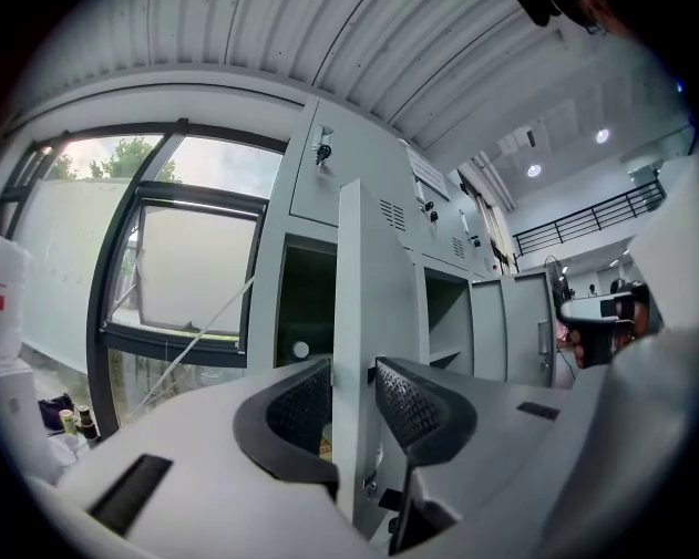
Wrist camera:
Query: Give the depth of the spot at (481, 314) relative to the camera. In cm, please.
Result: approximately 44.4cm
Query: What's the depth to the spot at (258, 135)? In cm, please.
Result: approximately 99.7cm
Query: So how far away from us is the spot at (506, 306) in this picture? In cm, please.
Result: approximately 38.6cm
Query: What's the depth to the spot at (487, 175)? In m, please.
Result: approximately 3.518m
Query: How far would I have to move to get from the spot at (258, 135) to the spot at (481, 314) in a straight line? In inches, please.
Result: approximately 70.7in
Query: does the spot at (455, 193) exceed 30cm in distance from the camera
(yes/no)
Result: yes
